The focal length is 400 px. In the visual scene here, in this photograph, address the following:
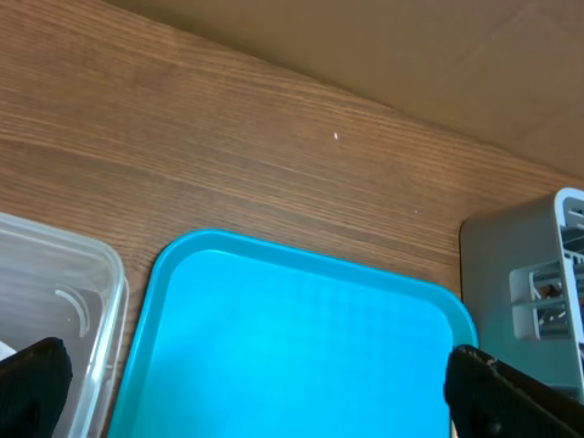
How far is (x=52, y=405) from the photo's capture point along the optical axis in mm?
84

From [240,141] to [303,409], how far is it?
243 millimetres

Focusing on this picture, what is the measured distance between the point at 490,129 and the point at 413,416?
0.33m

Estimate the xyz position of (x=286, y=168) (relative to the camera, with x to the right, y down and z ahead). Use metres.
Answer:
(-0.006, -0.049, 0.388)

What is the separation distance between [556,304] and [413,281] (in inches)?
4.32

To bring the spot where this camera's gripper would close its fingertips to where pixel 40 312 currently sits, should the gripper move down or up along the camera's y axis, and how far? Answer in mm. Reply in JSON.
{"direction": "down", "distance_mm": 33}

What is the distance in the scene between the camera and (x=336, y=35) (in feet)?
1.27

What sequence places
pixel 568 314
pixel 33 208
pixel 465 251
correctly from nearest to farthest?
pixel 33 208 < pixel 568 314 < pixel 465 251

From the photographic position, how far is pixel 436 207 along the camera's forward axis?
1.460 ft

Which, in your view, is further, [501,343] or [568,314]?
[501,343]

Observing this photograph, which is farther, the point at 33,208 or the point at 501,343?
the point at 501,343

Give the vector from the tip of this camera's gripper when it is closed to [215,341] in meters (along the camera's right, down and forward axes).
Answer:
(-0.051, 0.063, 0.214)

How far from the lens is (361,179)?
16.49 inches

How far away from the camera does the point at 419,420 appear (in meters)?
0.35

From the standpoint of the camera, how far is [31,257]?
267 millimetres

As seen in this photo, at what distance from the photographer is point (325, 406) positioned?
32.4cm

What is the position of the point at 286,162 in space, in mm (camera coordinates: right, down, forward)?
(-6, -56, 391)

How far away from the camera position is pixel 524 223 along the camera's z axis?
0.38 meters

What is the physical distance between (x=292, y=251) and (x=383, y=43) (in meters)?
0.22

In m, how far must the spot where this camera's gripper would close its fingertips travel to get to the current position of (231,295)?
0.24

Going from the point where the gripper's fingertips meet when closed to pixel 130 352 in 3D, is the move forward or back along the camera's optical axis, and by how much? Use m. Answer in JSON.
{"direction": "forward", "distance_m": 0.180}

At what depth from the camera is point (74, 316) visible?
27.3 cm

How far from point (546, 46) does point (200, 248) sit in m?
0.36

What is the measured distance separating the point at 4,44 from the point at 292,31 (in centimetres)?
26.1

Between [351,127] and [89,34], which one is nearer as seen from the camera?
[89,34]

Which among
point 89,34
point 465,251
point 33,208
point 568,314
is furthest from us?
point 465,251

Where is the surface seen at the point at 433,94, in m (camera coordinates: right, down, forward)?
(0.153, -0.135, 0.442)
